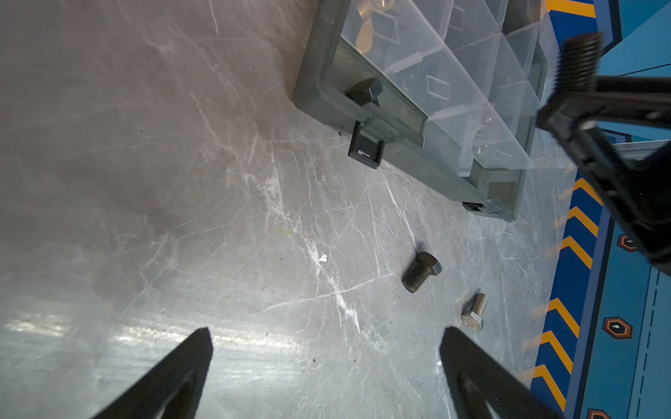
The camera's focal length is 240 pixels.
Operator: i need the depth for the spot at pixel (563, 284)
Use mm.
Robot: About 665 mm from the camera.
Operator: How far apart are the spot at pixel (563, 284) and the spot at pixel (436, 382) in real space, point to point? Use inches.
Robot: The distance is about 23.0 in.
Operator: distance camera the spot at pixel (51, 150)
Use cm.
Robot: That's 10.3 cm.
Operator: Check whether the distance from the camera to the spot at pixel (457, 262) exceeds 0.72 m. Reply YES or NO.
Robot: NO
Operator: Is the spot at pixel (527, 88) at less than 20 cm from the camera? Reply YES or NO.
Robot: NO
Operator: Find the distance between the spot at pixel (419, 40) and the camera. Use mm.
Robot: Approximately 162 mm.
